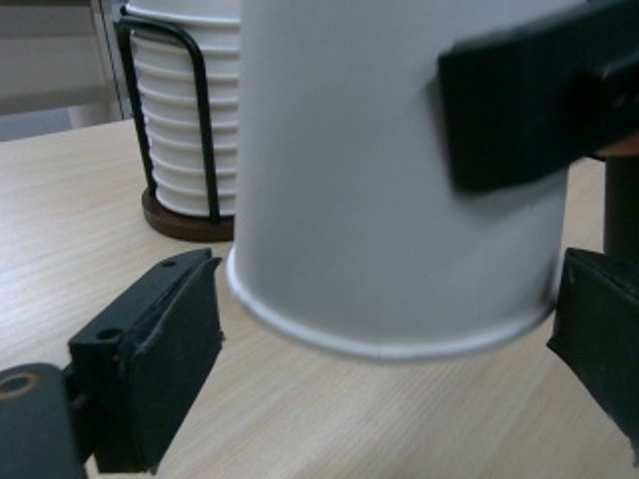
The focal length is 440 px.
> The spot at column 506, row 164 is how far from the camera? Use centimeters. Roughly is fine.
8 centimeters
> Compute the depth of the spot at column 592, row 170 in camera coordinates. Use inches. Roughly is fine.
17 inches
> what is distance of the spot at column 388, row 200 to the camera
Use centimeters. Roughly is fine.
9 centimeters
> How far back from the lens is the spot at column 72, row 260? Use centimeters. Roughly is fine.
27 centimeters
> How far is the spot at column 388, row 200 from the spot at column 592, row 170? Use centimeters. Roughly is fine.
44 centimeters
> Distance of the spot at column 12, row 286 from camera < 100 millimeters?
no
